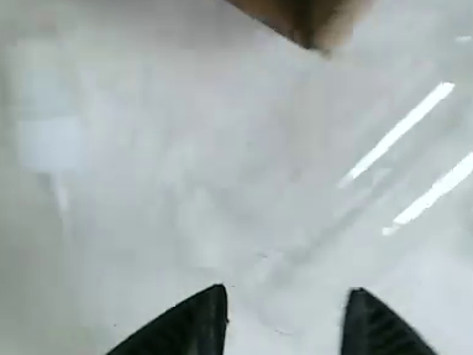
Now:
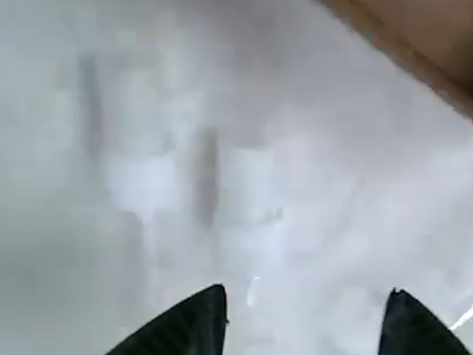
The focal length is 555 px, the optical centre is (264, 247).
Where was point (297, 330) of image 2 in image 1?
[146, 238]
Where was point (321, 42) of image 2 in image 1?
out of view
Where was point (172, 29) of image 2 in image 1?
out of view
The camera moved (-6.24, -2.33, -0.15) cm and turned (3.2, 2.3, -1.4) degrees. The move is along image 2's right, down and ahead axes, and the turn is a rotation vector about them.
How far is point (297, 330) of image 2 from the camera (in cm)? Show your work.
In image 1: (146, 238)
Lens distortion: small
With the camera's turn undone = (146, 238) rotated by (-3.2, -2.3, 1.4) degrees = (122, 266)
Shift in x = 122 − 297 = -175 px
Pixels from centre = 122 − 264 = -142 px
Depth = (focal length × move right − pixels from centre × move ahead) / shift = (555 × (-6.24) − (-142) × (-0.15)) / (-175) = (-3463.2 − 21.3) / (-175) = -3484.5 / (-175) = 19.9 cm
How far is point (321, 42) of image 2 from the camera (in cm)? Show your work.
In image 1: out of view, so can't triangulate
Estimated depth ≈ 15.2 cm
